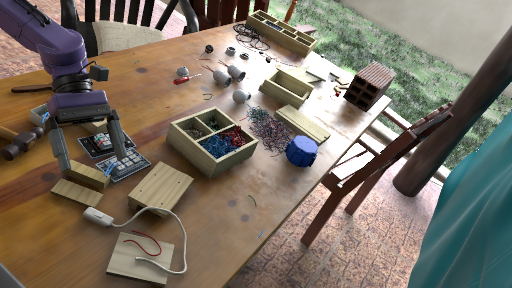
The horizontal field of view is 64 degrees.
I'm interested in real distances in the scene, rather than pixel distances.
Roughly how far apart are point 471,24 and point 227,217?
5327 millimetres

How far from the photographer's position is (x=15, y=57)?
7.604 feet

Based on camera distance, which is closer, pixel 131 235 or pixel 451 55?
pixel 131 235

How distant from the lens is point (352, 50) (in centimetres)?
438.8

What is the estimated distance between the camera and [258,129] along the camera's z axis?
47.50 inches

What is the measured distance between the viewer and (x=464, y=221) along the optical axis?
1773 millimetres

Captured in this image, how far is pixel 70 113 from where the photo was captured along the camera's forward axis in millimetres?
720

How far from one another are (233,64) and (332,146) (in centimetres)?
47.8

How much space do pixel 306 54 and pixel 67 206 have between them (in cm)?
122.3

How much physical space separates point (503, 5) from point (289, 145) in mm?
5005

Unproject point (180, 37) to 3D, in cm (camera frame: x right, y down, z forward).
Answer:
(-27.6, -39.0, 149.5)

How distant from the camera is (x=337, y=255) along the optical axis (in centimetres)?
202.4

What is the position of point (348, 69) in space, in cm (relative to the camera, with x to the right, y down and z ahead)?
(91.8, -73.9, 405.5)

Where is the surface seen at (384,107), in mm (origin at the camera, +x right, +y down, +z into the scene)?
(523, -148, 1662)

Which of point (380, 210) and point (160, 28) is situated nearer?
point (160, 28)

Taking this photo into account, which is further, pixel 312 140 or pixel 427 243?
pixel 427 243

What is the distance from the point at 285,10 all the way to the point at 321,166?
3.95m

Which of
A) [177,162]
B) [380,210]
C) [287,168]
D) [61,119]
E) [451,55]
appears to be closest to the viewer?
[61,119]

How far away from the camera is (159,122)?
1.08 meters

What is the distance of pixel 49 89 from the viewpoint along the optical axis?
1.02m

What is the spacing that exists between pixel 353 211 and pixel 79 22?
1.74 m

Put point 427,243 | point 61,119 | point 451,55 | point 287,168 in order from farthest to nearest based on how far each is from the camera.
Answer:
point 451,55
point 427,243
point 287,168
point 61,119

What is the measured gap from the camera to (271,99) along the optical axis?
1.38 m
